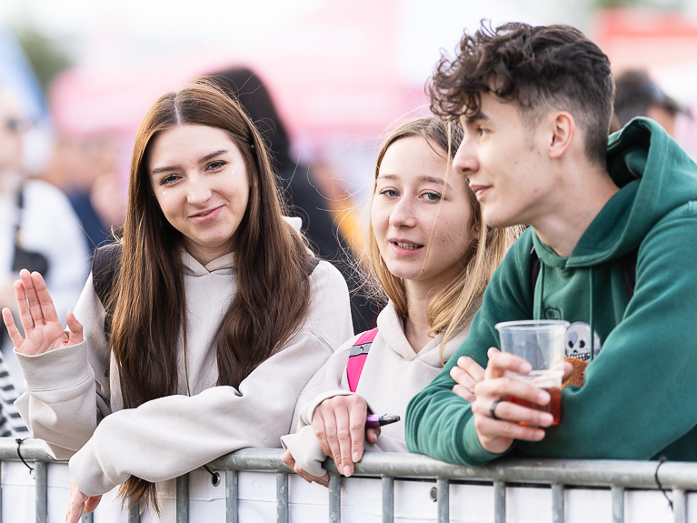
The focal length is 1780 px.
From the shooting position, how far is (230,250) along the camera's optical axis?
596 cm

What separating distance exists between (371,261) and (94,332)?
963mm

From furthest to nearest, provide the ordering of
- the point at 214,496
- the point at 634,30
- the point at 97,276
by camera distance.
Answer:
the point at 634,30, the point at 97,276, the point at 214,496

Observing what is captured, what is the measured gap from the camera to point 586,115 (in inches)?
159

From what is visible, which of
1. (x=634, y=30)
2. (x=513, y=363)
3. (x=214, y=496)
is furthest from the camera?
(x=634, y=30)

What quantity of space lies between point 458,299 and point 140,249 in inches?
50.4

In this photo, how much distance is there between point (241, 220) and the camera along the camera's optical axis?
5.91 meters

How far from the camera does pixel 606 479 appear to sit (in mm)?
3667

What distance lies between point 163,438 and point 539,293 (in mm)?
1218

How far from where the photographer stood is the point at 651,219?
3818mm

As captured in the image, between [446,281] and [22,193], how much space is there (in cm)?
841

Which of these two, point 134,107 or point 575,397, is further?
point 134,107

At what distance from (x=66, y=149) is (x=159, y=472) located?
29.4ft

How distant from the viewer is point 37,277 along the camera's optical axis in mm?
5388

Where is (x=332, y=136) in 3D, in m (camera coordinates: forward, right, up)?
(11.82, -0.11, 0.83)

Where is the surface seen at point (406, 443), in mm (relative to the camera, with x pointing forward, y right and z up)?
(4504, 148, -461)

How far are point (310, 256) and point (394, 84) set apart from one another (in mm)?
5717

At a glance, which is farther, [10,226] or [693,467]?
[10,226]

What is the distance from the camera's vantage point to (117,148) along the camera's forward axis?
13.3 meters

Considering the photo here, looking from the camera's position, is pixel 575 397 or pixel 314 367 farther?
pixel 314 367

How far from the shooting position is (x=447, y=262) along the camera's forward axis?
5.19 metres

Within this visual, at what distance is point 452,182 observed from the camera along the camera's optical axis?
16.9 ft

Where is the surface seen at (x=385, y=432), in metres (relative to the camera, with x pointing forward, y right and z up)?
(4.95, 0.10, -0.48)
